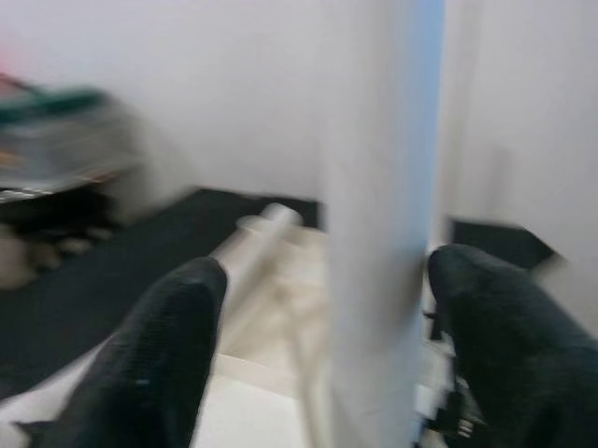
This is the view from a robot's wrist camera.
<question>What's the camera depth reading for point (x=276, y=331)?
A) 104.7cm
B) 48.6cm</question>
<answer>B</answer>
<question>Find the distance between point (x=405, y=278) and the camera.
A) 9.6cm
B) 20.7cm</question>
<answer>A</answer>
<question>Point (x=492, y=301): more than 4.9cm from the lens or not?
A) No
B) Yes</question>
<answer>B</answer>
